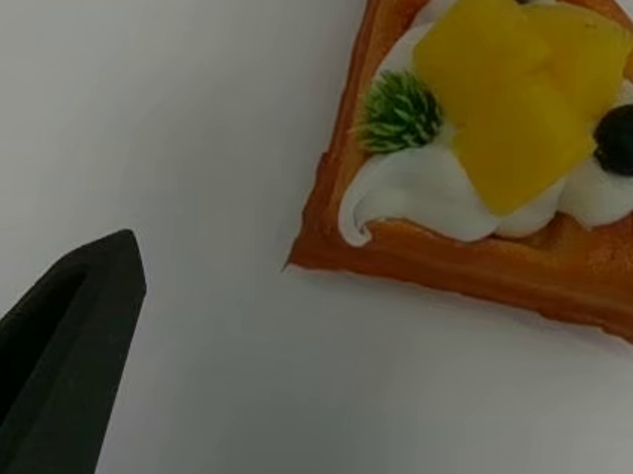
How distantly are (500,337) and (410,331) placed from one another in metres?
0.027

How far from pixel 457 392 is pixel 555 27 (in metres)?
0.114

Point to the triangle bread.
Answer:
(508, 150)

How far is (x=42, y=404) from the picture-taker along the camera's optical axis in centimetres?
9.9

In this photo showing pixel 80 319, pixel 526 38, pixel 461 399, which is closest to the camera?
pixel 80 319

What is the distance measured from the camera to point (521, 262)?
25.3 cm

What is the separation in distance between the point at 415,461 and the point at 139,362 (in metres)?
0.086

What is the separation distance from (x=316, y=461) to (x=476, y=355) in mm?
57

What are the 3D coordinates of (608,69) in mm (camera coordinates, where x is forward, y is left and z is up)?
(223, -69, 39)

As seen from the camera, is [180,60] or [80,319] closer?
[80,319]

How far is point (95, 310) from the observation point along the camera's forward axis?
0.379 feet

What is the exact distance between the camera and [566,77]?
22.1 cm

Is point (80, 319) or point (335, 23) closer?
point (80, 319)

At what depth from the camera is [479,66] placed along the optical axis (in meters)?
0.225

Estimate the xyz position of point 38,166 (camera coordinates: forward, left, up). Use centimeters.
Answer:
(29.9, 8.1, 2.0)

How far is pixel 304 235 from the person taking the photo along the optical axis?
0.284 m

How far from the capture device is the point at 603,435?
283 millimetres

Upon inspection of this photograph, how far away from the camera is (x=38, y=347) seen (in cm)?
10.9
